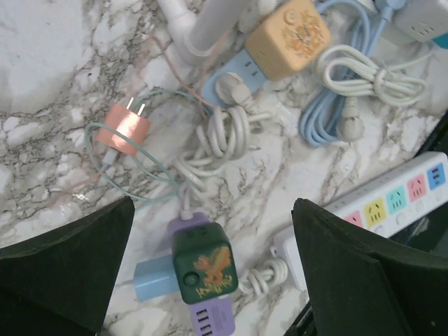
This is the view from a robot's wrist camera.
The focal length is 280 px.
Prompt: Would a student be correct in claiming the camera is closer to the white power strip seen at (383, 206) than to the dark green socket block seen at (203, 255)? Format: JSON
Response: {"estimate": "no"}

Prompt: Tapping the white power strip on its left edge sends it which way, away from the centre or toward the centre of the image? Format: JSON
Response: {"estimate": "away from the centre"}

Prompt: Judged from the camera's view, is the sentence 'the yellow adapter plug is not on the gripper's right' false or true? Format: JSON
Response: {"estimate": "false"}

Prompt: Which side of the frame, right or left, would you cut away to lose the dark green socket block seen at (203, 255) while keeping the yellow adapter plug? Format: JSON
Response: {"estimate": "left"}

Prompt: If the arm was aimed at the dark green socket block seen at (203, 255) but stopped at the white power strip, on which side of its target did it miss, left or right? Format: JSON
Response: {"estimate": "right"}

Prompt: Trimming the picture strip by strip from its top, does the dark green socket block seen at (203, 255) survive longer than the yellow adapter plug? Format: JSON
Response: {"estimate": "yes"}

